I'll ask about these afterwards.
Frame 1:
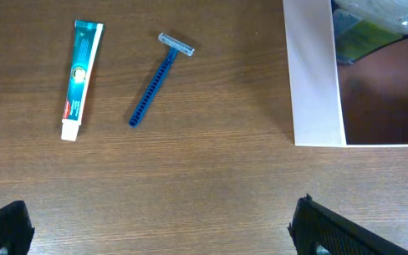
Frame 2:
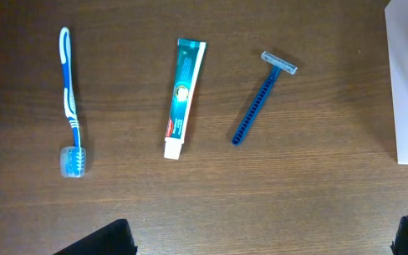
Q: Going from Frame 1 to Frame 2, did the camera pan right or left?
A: left
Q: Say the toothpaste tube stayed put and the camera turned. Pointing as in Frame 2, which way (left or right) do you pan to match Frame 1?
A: right
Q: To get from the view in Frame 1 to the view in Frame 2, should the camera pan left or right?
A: left
